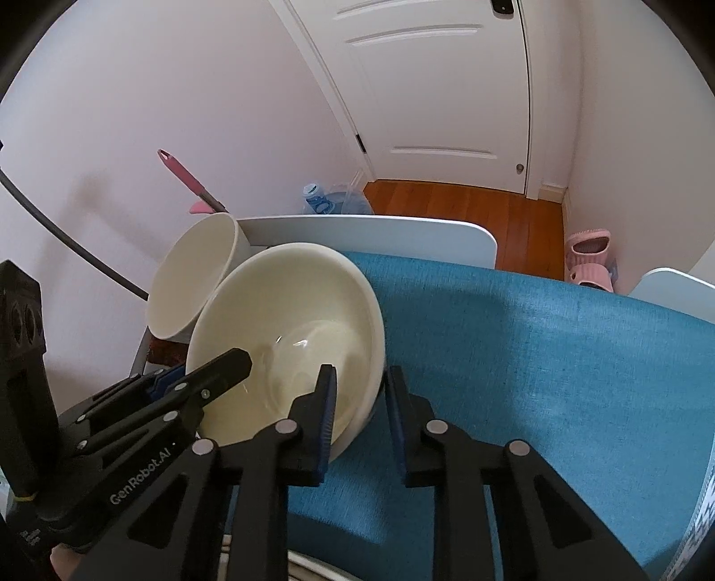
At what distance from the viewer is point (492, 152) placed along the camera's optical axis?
91.2 centimetres

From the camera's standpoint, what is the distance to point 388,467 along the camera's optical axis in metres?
0.129

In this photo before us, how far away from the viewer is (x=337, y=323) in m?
0.149

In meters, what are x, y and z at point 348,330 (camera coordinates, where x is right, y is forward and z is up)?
(-0.005, 0.145, -0.014)

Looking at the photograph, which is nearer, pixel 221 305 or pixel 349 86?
pixel 221 305

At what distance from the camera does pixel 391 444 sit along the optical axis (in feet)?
0.441

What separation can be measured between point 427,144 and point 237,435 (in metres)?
1.238

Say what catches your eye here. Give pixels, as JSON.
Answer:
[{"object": "water bottle", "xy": [322, 201]}]

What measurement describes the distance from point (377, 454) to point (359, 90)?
120.1 centimetres

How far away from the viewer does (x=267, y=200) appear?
0.878 meters

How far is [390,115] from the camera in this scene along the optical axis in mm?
954

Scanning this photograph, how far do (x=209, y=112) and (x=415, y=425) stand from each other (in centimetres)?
90.1

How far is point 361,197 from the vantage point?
83.8 centimetres

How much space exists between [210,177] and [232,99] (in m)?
0.274

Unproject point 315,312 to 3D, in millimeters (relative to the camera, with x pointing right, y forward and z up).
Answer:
(-24, 152, -5)

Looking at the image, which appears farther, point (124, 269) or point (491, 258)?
point (124, 269)

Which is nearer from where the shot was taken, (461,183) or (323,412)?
(323,412)

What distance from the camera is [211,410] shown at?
0.122m
